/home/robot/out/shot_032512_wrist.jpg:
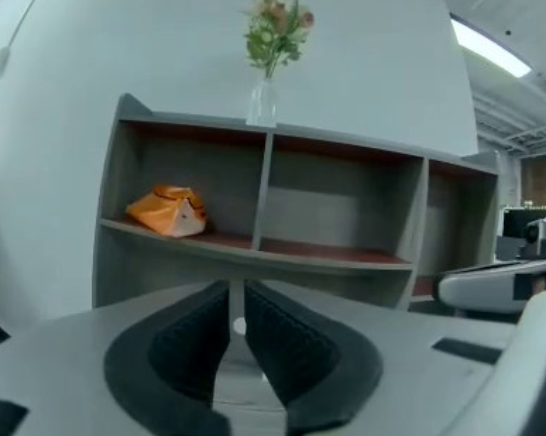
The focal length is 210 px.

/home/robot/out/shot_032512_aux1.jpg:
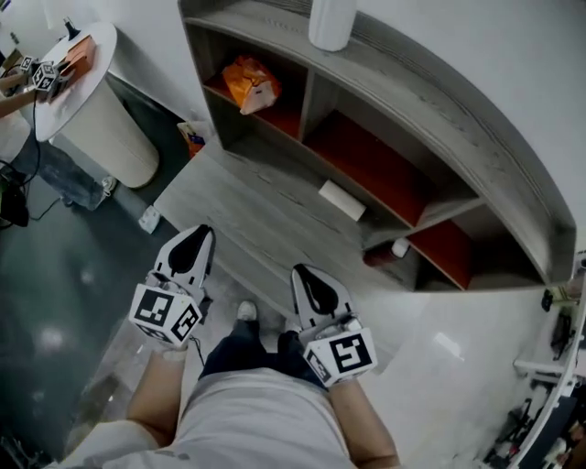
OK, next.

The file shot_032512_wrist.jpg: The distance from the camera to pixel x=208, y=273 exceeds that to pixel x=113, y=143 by 7 inches.
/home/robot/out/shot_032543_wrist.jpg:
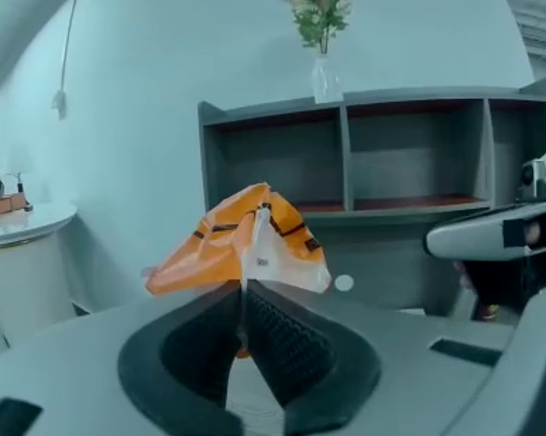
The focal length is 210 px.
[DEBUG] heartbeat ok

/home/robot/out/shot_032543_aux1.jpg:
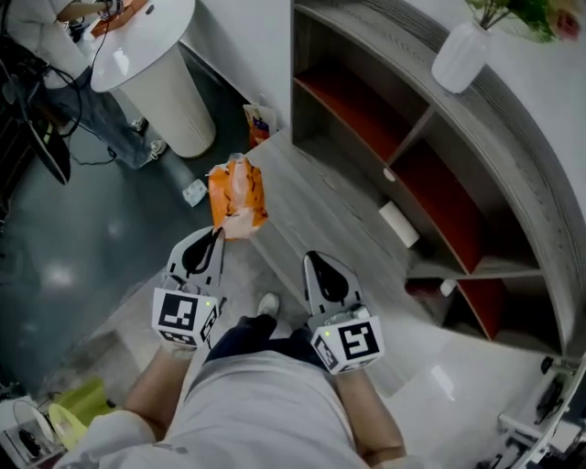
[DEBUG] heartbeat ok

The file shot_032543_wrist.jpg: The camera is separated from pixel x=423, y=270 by 22 inches.
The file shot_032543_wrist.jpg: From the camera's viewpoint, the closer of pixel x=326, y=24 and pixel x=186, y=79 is pixel x=326, y=24.
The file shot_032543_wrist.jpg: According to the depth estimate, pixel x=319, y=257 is 6 inches from the camera.
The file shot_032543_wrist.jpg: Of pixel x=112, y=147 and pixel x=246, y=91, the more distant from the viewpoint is pixel x=112, y=147.
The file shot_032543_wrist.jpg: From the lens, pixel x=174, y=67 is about 21 inches away.
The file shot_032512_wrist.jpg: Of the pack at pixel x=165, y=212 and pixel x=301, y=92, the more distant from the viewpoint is pixel x=301, y=92.
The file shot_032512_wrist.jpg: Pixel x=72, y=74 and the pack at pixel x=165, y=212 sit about 25 inches from each other.
